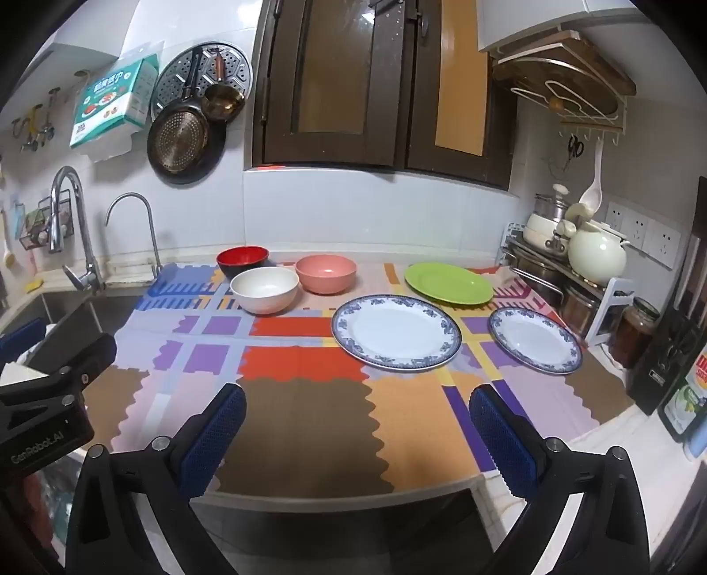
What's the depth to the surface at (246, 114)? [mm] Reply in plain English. The distance from the camera to the surface at (246, 114) is 480 millimeters.
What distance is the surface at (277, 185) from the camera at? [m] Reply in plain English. The estimated depth of the surface at (277, 185) from the camera is 0.574 meters.
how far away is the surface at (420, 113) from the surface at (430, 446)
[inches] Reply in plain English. The distance of the surface at (430, 446) from the surface at (420, 113) is about 28.7 inches.
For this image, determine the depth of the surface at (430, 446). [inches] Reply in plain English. Seen from the camera, the surface at (430, 446) lies at a depth of 10.3 inches.
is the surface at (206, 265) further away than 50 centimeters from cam yes
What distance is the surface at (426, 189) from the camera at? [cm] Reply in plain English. Measured from the camera, the surface at (426, 189) is 62.5 centimeters away.
